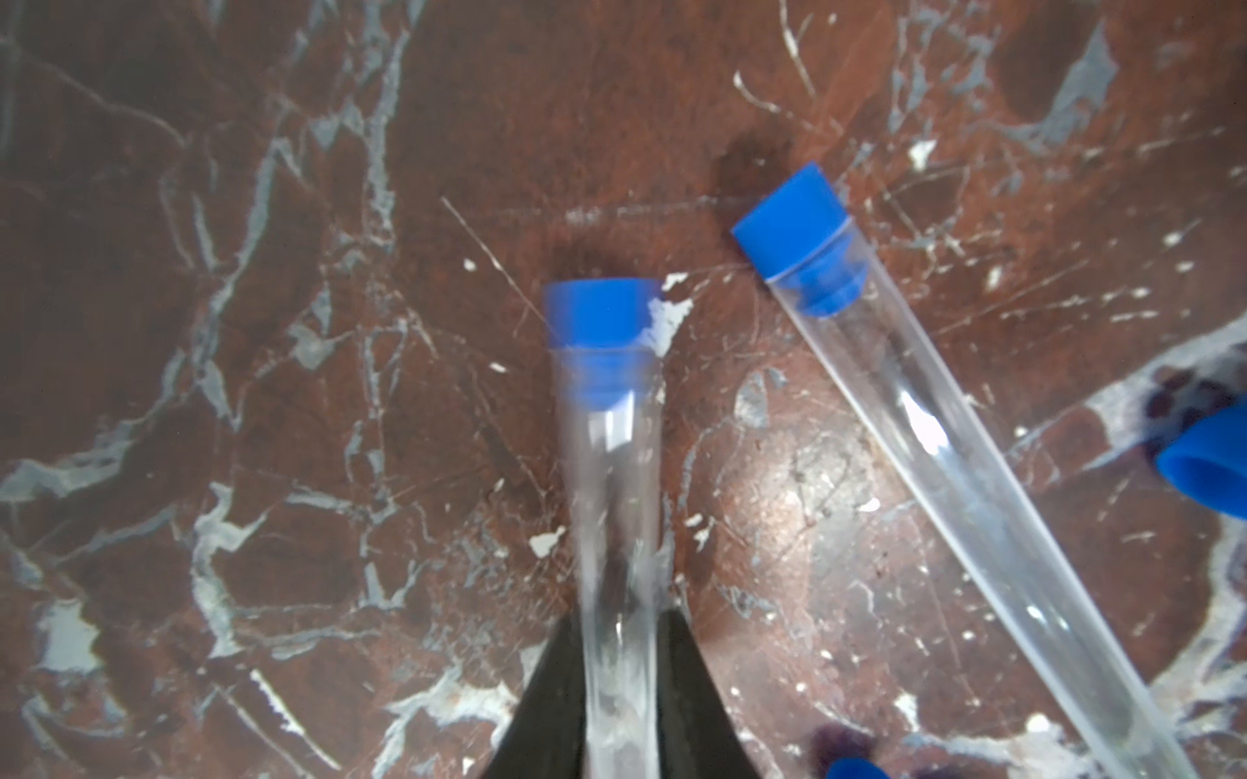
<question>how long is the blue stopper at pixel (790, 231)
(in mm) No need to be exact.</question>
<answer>20 millimeters.</answer>
